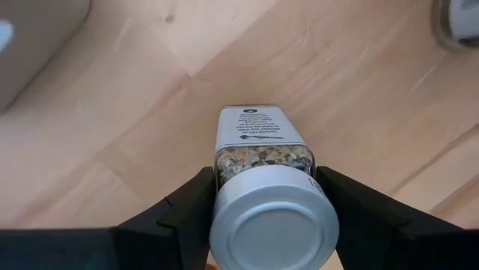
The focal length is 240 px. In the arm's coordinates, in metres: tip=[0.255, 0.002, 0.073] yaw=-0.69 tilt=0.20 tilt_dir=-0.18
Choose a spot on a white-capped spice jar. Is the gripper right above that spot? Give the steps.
White-capped spice jar: pixel (263, 154)
Going straight down, the gripper lands at: (263, 179)
Gap right in the image ≈ -0.004 m
Gap up in the image ≈ 0.016 m
Image right, in the arm's axes = (cos(yaw), sin(yaw)) = (cos(-0.69), sin(-0.69)) = (0.771, -0.637)
Image up, in the arm's axes = (-sin(yaw), cos(yaw)) = (0.637, 0.771)
Move = gap right * image right + gap up * image up = -0.004 * (0.771, -0.637) + 0.016 * (0.637, 0.771) = (0.007, 0.015) m
Goal = tip + move = (0.255, 0.002) + (0.007, 0.015) = (0.262, 0.017) m
Distance to move = sqrt(0.007^2 + 0.015^2) = 0.017 m
Lined up (within 0.02 m)? 0.017 < 0.02, so yes
